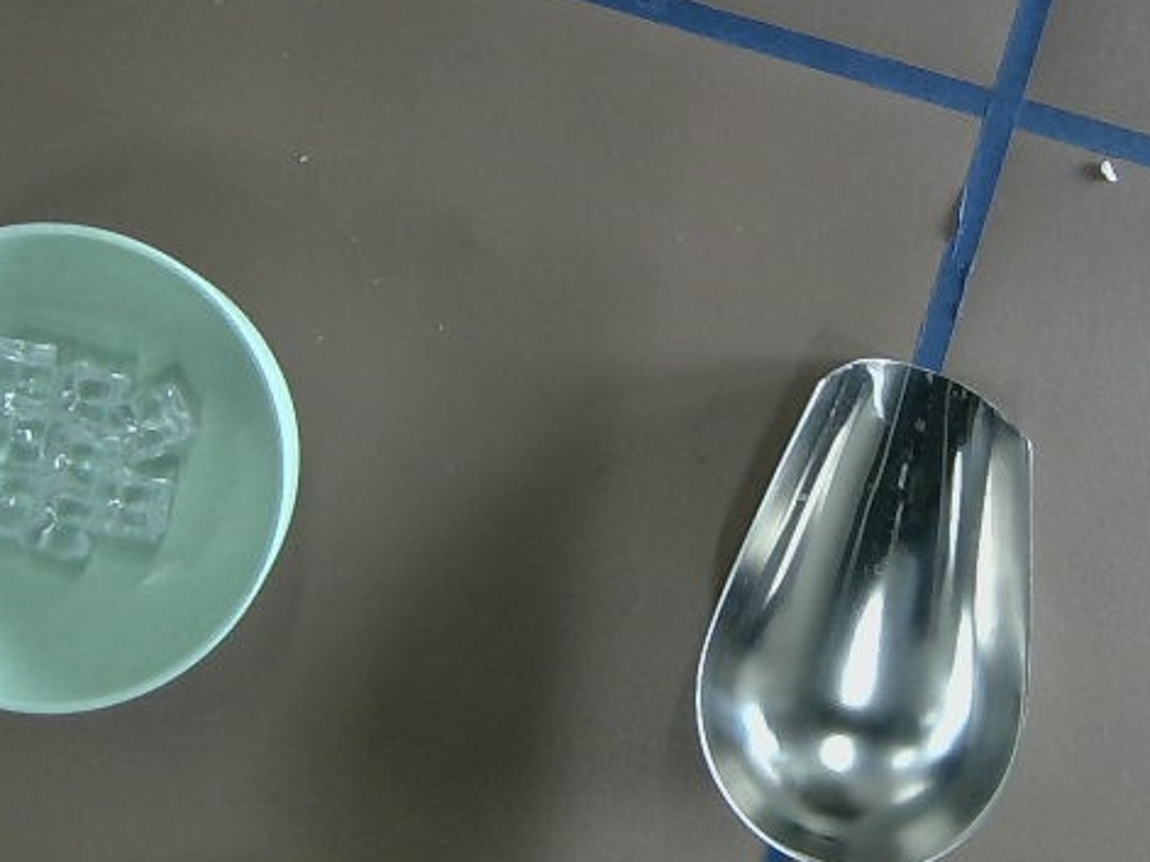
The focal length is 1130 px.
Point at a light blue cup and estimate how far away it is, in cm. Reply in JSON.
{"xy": [18, 631], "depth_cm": 34.4}
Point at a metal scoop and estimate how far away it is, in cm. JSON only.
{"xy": [865, 665], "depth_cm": 34.3}
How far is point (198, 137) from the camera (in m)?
0.369
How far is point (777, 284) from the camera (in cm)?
37.0
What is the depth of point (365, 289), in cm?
36.9
